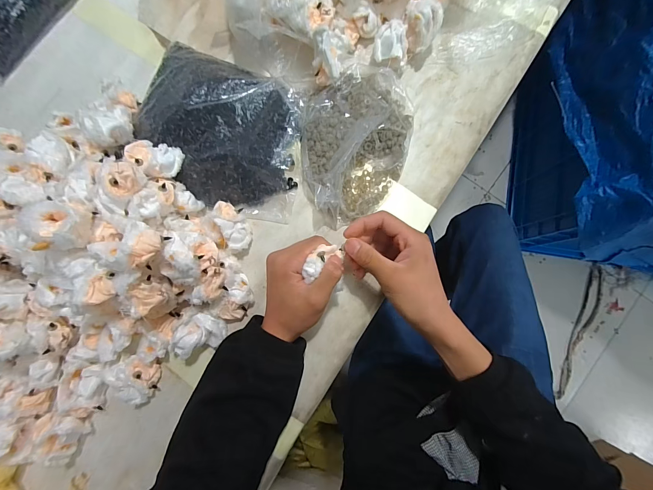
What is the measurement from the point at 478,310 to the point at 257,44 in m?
0.50

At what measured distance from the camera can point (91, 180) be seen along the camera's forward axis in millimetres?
320

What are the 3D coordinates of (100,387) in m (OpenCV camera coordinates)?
(-0.267, 0.169, 0.361)

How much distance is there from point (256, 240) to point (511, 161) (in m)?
1.06

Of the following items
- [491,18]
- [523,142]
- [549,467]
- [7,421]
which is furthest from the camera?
[523,142]

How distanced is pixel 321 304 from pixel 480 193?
990 millimetres

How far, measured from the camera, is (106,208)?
0.31 meters

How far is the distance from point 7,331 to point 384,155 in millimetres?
465

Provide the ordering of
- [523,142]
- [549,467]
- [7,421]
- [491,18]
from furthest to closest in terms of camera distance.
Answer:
[523,142] → [491,18] → [7,421] → [549,467]

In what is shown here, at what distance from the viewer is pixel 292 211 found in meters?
0.40

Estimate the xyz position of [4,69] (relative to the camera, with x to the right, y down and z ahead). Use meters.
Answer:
(-0.450, -0.245, 0.426)

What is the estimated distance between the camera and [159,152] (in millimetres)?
353

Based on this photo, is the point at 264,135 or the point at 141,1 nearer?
the point at 264,135

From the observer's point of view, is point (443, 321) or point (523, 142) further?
point (523, 142)

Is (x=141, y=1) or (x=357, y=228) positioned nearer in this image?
(x=357, y=228)

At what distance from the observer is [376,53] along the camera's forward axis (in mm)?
397

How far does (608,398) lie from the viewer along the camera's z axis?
0.98 meters

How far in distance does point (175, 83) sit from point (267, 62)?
119 millimetres

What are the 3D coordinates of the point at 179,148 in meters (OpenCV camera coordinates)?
(-0.179, -0.117, 0.371)

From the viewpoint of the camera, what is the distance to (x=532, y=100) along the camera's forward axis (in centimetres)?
99.8

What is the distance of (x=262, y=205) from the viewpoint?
1.308 ft

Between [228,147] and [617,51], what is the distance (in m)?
0.89

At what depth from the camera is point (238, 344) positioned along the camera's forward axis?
1.090ft
